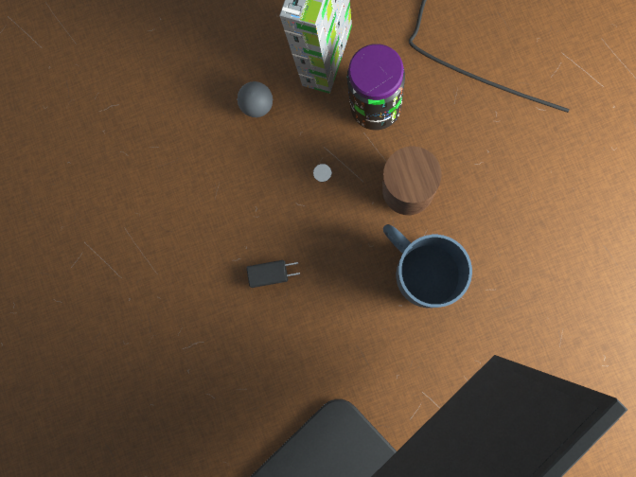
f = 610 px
what depth is the ball at pixel (255, 99) at
In inches, please. Round it. Tell me briefly.
29in.

What's the camera's distance to the mug at pixel (431, 269) in inches? Round it. Tell me briefly.
28in.

From this vantage point, how far off is point (335, 422) in inches? Round it. Tell me briefly.
That's 28in.

Find the depth of point (281, 346). In inches, please. Round it. Tell me briefly.
I'd estimate 29in.

Give the depth of the coin at pixel (322, 172) relative to the camera. In inches, please. Round it. Tell me briefly.
Roughly 30in from the viewpoint.

